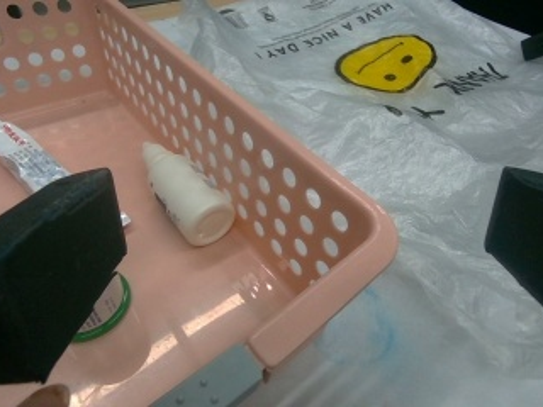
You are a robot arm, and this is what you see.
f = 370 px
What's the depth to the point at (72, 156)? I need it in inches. roughly 10.0 inches
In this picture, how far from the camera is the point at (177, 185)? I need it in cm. roughly 20.2 centimetres
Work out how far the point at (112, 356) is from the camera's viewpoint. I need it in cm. roughly 16.7 centimetres
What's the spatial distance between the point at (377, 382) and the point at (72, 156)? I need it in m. roughly 0.234 metres
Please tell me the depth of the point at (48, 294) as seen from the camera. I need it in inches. roughly 2.5 inches
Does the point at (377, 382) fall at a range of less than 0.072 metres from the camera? nope
